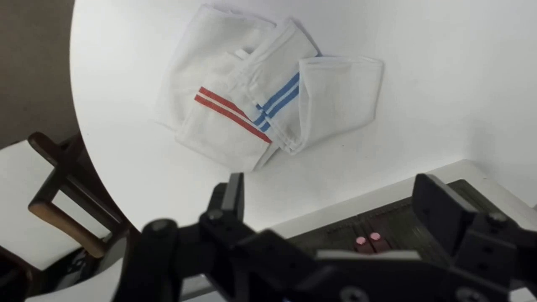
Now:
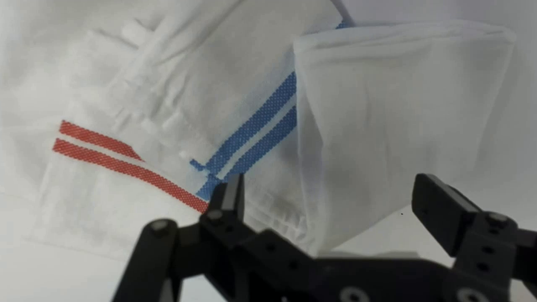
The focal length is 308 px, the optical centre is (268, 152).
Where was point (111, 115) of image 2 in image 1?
[225, 85]
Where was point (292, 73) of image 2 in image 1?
[298, 72]
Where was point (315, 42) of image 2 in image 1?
[310, 61]
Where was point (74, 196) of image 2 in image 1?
[197, 122]
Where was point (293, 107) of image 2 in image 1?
[297, 86]
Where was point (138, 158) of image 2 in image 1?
[230, 105]
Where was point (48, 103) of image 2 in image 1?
[196, 78]
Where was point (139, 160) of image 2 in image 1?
[228, 106]
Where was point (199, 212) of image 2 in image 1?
[253, 133]
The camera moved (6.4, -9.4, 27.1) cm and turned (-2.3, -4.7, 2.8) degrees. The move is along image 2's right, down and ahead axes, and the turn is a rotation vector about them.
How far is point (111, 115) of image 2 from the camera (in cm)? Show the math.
Same point in image 1: (225, 85)
Lens distortion: small
Corrected for the turn = (225, 85) rotated by (2.3, 4.7, -2.8) degrees = (247, 74)
Shift in x = 247 - 111 = 136 px
Pixels from centre = 247 - 268 = -21 px
Depth = (focal length * move right - pixels from centre * move ahead) / shift = (308 * 6.4 - (-21) * 27.1) / 136 = (1971.2 - (-569.1)) / 136 = 2540.3 / 136 = 18.7 cm
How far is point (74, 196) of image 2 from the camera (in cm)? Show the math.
Same point in image 1: (197, 122)
Lens distortion: small
Corrected for the turn = (197, 122) rotated by (2.3, 4.7, -2.8) degrees = (221, 113)
Shift in x = 221 - 74 = 147 px
Pixels from centre = 221 - 268 = -47 px
Depth = (focal length * move right - pixels from centre * move ahead) / shift = (308 * 6.4 - (-47) * 27.1) / 147 = (1971.2 - (-1273.7)) / 147 = 3244.9 / 147 = 22.1 cm
